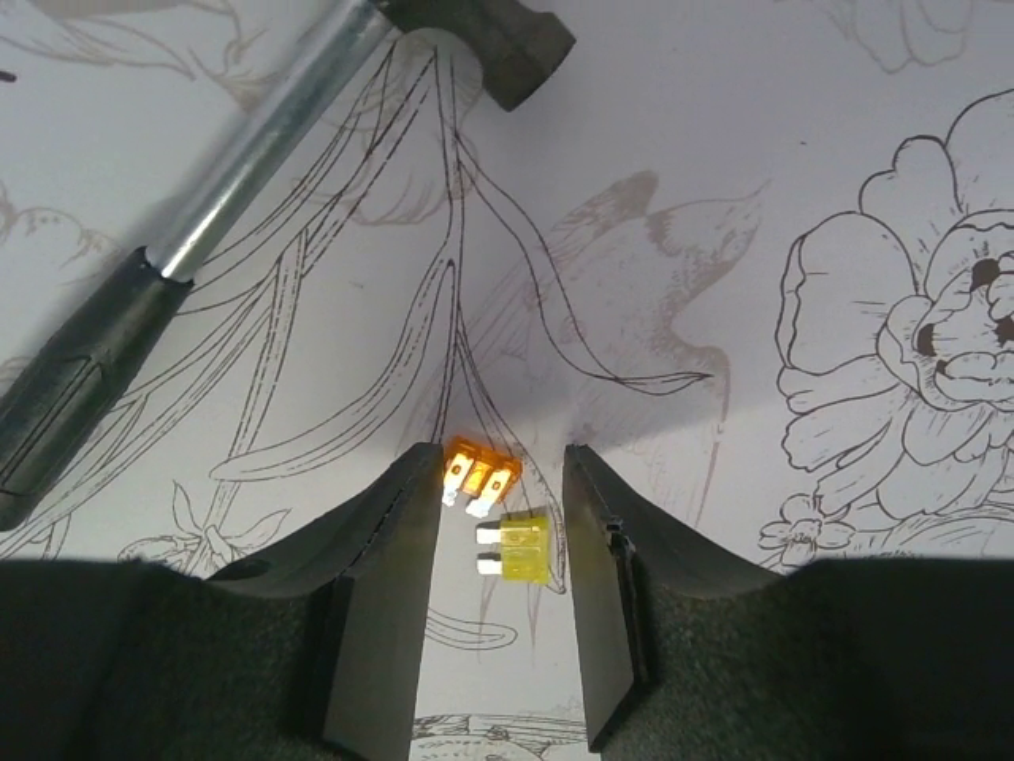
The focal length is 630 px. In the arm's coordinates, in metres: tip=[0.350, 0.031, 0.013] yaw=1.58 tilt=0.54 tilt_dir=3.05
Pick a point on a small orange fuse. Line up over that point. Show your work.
Small orange fuse: pixel (477, 471)
Going straight down, the gripper lands at: (487, 454)
Gap right in the picture ≈ -0.002 m
Gap up in the picture ≈ -0.005 m
Picture right, in the arm's axes = (cos(yaw), sin(yaw)) = (cos(1.58), sin(1.58)) = (-0.009, 1.000)
Picture up, in the arm's axes = (-sin(yaw), cos(yaw)) = (-1.000, -0.009)
Move = gap right × picture right + gap up × picture up = -0.002 × (-0.009, 1.000) + (-0.005) × (-1.000, -0.009) = (0.005, -0.002) m
Goal = tip + move = (0.350, 0.031) + (0.005, -0.002) = (0.355, 0.029) m
Length of the move = √(0.005² + (-0.002)²) = 0.005 m
Lined up already (within 0.02 m)? 0.005 < 0.02, so yes
